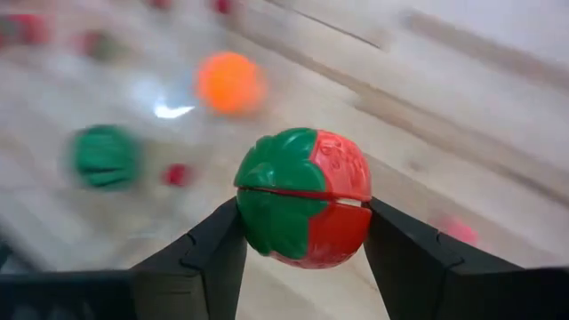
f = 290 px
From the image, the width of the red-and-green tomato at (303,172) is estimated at 41 millimeters.
